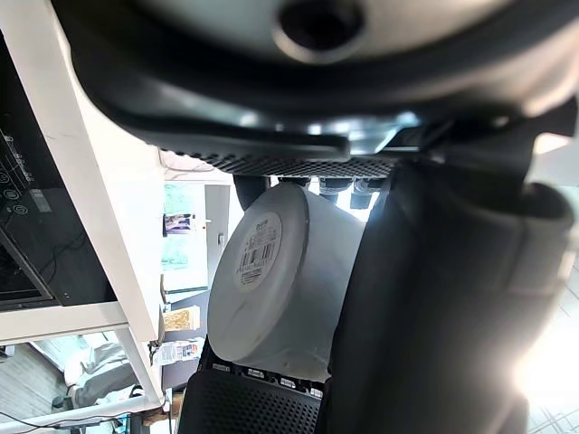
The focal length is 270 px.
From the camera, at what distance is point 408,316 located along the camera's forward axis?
0.051 metres

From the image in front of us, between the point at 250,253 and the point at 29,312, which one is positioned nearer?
the point at 250,253

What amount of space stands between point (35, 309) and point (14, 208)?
0.262m

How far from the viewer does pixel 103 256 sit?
395 mm

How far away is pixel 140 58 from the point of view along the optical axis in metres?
0.045

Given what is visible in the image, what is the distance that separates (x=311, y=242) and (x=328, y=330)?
33 mm

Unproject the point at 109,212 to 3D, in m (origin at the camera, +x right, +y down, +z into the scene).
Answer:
(-0.247, -0.024, 0.348)

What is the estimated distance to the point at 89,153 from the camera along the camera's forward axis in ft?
0.946

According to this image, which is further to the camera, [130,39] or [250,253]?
[250,253]

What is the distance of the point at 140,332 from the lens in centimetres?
59.1

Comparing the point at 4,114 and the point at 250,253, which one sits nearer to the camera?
the point at 250,253

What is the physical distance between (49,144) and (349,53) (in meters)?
0.343

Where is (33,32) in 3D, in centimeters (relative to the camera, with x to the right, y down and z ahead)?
(-20.7, -15.4, 20.0)

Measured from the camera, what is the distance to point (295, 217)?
0.090m

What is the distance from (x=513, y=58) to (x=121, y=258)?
1.598ft

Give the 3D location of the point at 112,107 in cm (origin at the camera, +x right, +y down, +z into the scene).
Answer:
(-3.6, -2.4, 5.2)

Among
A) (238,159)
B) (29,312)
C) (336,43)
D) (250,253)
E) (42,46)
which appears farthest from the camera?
(29,312)

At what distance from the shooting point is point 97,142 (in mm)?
302

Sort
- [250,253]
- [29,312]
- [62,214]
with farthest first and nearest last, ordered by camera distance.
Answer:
[29,312] > [62,214] > [250,253]

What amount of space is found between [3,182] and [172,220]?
0.610 metres

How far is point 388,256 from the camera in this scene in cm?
5.5

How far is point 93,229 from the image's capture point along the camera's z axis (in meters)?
0.355

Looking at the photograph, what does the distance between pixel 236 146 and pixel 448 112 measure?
0.139 feet
